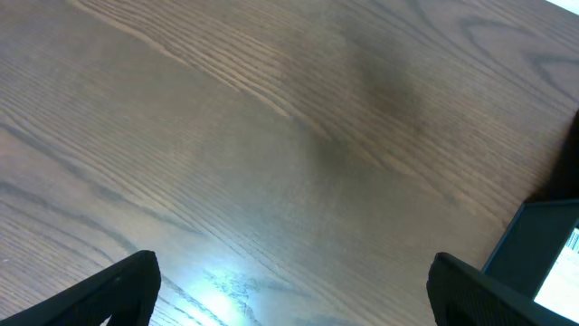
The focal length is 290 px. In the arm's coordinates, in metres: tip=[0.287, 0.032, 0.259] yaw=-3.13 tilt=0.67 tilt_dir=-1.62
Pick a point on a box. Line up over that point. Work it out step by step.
Box: pixel (543, 244)
Where the gripper would land: (279, 237)
Error right in the image ≈ 0.278 m
Error up in the image ≈ -0.005 m
Image right, in the arm's axes = (cos(yaw), sin(yaw)) = (cos(-3.13), sin(-3.13)) = (-1.000, -0.012)
Image up, in the arm's axes = (-sin(yaw), cos(yaw)) = (0.012, -1.000)
Move = error right * image right + error up * image up = 0.278 * (-1.000, -0.012) + (-0.005) * (0.012, -1.000) = (-0.278, 0.002) m
Target = tip + move = (0.287, 0.032) + (-0.278, 0.002) = (0.009, 0.034) m
Length of the move = sqrt((-0.278)^2 + 0.002^2) = 0.278 m
Already lined up (within 0.02 m)? 0.278 >= 0.02, so no
